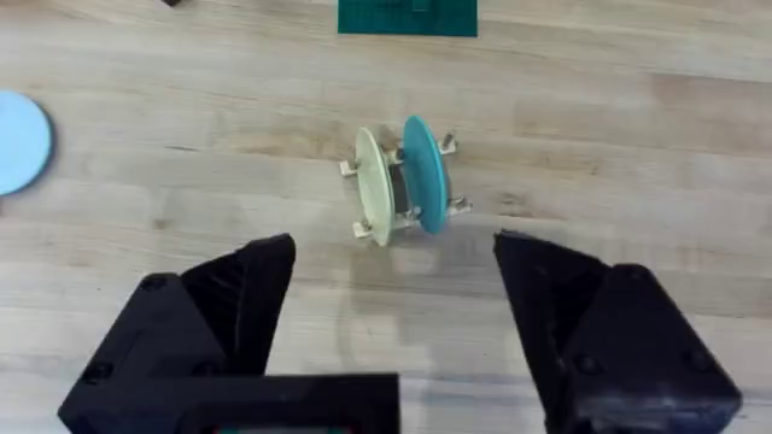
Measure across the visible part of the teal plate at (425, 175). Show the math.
True size ≈ 10.9 cm
Edge pixels: (413, 116), (437, 232)
Size in pixels = √((437 - 413)² + (232 - 116)²) = 118 px
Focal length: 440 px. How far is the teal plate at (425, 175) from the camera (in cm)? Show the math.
Distance from the camera = focal length × true size / size in pixels = 440 × 10.9 / 118 = 40.6 cm
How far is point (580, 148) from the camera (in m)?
0.498
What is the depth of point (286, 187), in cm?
48.1
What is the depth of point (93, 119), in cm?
48.2
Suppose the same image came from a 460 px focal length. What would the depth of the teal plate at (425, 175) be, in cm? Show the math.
Distance from the camera = focal length × true size / size in pixels = 460 × 10.9 / 118 = 42.5 cm
